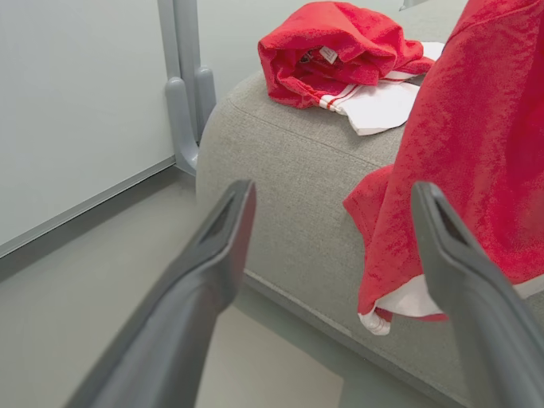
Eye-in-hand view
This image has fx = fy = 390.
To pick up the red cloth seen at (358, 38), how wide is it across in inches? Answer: about 3.8 inches
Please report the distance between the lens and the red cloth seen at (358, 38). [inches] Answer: about 15.7 inches
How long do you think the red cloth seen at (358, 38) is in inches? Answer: about 6.5 inches
